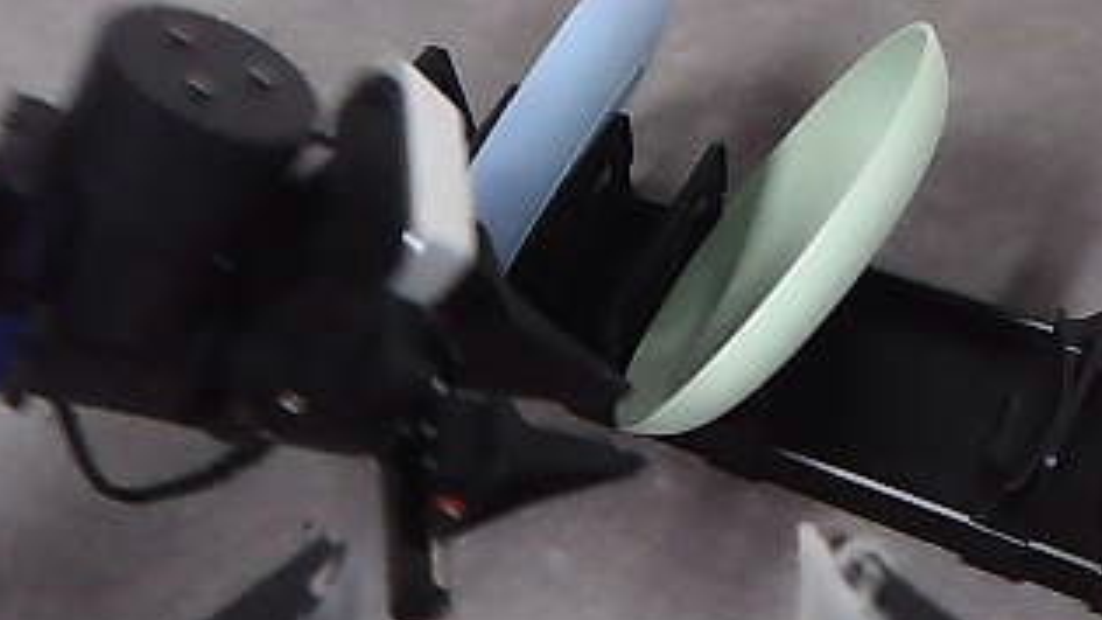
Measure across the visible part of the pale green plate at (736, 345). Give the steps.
Physical size ≈ 17.0 cm
Edge pixels: (635, 430), (944, 59)
Size in pixels = √((944 − 635)² + (430 − 59)²) = 483 px
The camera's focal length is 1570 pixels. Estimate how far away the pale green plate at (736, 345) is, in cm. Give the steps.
Depth = focal length × physical size / size in pixels = 1570 × 17.0 / 483 = 55.3 cm
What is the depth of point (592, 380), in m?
0.547
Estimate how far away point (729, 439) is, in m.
0.646
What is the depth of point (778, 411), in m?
0.666
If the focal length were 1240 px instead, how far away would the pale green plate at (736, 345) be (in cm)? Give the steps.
Depth = focal length × physical size / size in pixels = 1240 × 17.0 / 483 = 43.6 cm
